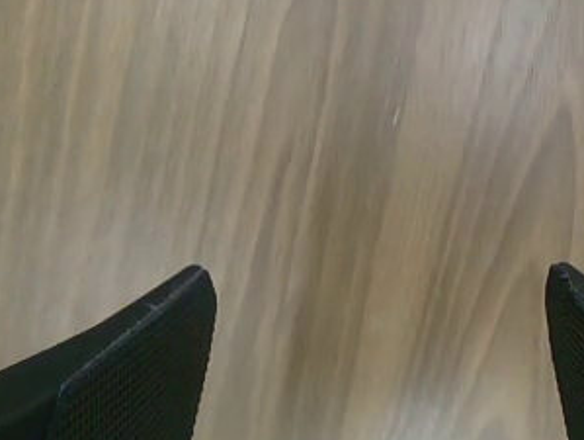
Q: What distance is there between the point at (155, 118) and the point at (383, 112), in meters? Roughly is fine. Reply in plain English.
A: The distance from the point at (155, 118) to the point at (383, 112) is 0.06 meters.
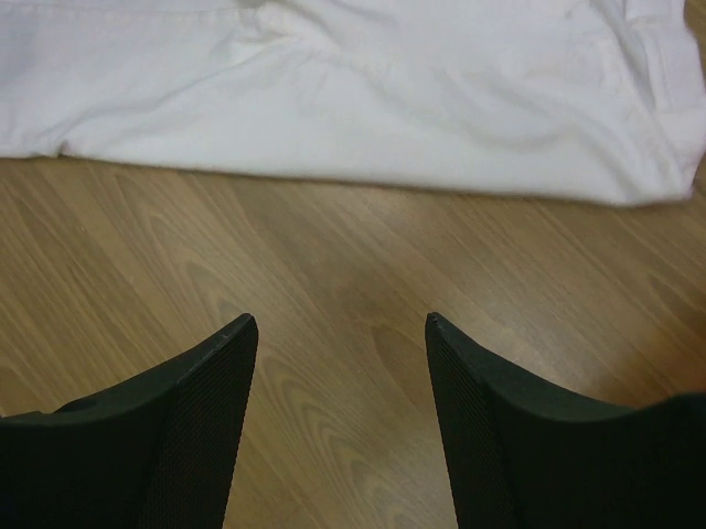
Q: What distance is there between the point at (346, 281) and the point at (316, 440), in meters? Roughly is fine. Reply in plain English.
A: The distance from the point at (346, 281) to the point at (316, 440) is 0.10 meters.
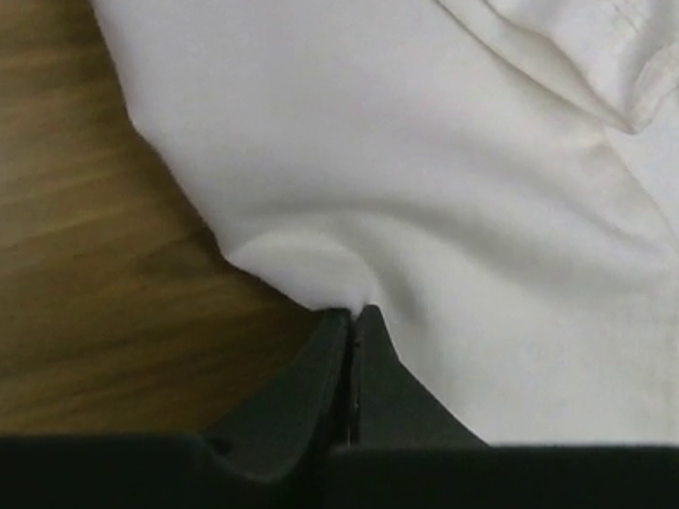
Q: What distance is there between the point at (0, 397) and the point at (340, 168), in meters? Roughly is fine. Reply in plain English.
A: The distance from the point at (0, 397) to the point at (340, 168) is 0.08 meters.
